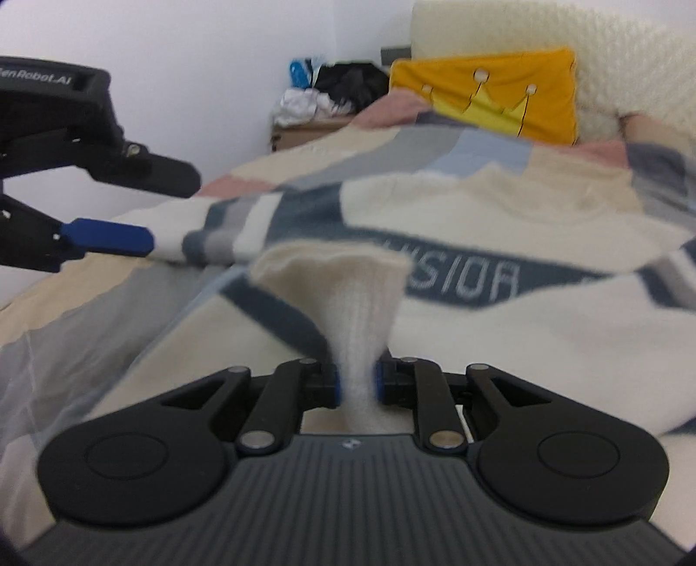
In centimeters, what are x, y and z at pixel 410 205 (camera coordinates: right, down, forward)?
(6.9, -7.9, 39.5)

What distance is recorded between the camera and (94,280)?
337mm

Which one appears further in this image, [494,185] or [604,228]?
[494,185]

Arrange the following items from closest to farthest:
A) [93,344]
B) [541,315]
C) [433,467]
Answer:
[433,467] < [541,315] < [93,344]

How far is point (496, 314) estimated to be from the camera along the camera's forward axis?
20.5 cm

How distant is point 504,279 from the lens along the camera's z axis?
256mm

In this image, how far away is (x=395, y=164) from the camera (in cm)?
58.3

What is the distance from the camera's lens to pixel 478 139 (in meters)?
0.657

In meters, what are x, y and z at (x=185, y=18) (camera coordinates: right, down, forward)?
(-0.619, -0.909, 0.790)

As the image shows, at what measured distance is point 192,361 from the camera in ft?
0.582

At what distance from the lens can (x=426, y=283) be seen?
0.863ft

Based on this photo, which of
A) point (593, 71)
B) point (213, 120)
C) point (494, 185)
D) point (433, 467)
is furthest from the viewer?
point (213, 120)

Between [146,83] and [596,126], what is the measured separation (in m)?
1.478

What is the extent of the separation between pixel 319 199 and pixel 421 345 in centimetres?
26.2

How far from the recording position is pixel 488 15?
0.785 m

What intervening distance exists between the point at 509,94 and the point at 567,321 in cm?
85.7

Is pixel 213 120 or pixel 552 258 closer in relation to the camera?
pixel 552 258

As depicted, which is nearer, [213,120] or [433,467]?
[433,467]

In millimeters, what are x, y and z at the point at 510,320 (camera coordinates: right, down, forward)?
(103, 34, 195)

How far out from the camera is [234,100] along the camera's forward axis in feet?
3.584

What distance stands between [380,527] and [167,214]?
493 millimetres

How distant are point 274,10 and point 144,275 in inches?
52.10

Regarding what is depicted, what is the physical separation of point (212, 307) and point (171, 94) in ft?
3.579
